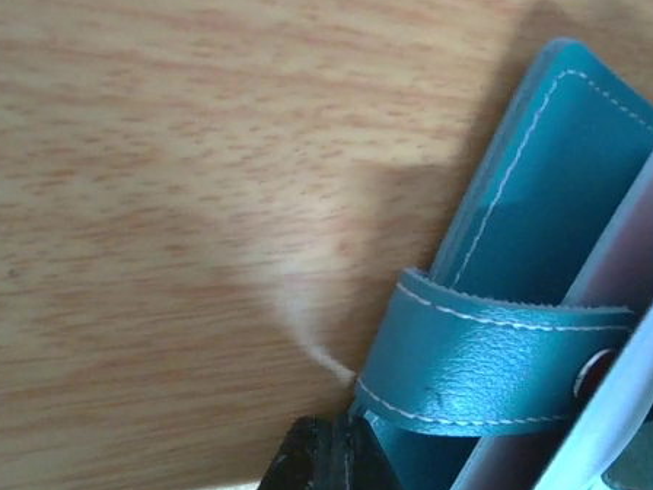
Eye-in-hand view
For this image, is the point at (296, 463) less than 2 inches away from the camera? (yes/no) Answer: No
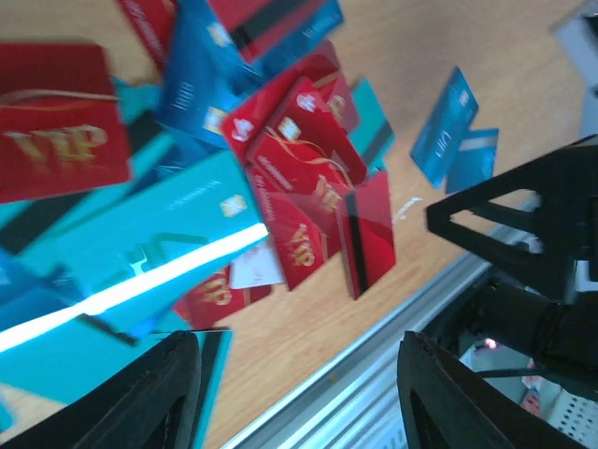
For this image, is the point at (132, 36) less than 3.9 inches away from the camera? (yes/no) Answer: No
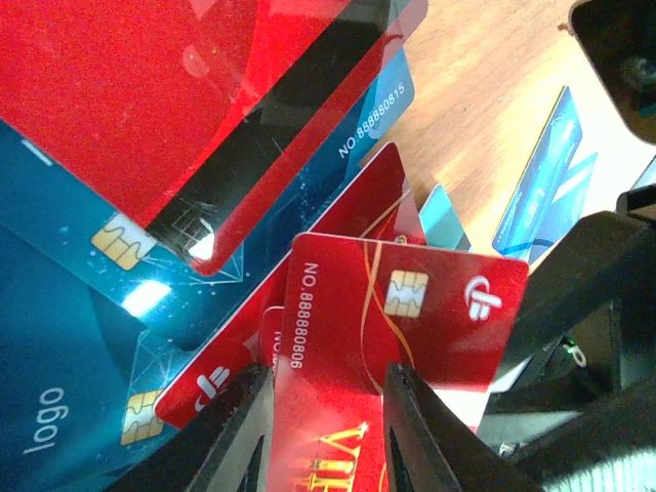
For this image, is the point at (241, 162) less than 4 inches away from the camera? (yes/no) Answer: Yes
